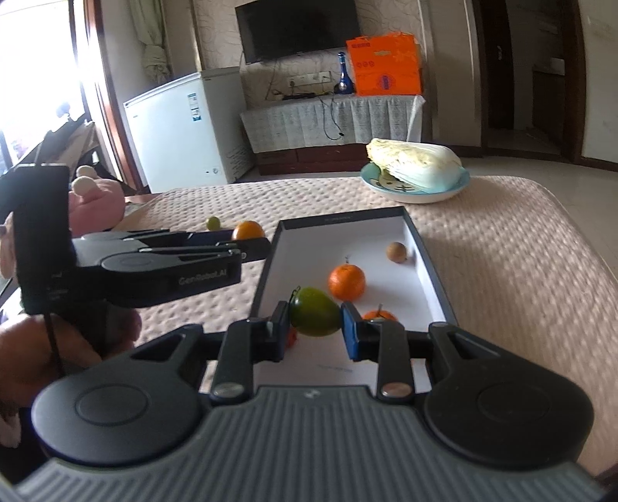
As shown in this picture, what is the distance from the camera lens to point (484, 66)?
152.4 centimetres

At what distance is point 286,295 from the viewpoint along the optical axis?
1.037ft

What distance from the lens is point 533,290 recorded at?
24.8 cm

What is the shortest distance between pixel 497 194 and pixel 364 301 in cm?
34.9

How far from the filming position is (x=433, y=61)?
1.62 metres

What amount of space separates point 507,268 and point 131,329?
1.262 ft

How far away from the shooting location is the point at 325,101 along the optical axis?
1658 millimetres

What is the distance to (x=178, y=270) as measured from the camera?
0.458 ft

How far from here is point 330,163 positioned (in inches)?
74.03

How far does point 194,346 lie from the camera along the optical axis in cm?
7.6

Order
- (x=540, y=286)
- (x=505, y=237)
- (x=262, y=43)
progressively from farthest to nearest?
(x=262, y=43) → (x=505, y=237) → (x=540, y=286)

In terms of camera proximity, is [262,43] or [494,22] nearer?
[262,43]

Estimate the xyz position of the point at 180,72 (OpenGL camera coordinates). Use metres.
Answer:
(-1.236, 1.528, -2.126)

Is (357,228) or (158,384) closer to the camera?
(158,384)

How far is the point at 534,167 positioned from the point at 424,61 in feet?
3.91

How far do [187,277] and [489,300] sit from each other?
28.3 cm

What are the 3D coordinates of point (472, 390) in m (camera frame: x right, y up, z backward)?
(0.036, -0.034, -0.050)

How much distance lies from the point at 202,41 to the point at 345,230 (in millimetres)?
2530

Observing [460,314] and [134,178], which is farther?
[134,178]

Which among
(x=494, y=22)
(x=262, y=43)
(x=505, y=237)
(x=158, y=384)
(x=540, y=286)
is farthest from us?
(x=494, y=22)

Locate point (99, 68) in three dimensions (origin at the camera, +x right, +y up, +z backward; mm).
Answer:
(-1765, 1394, -1550)

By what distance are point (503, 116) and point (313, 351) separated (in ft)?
11.41

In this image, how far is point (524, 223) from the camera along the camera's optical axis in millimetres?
355
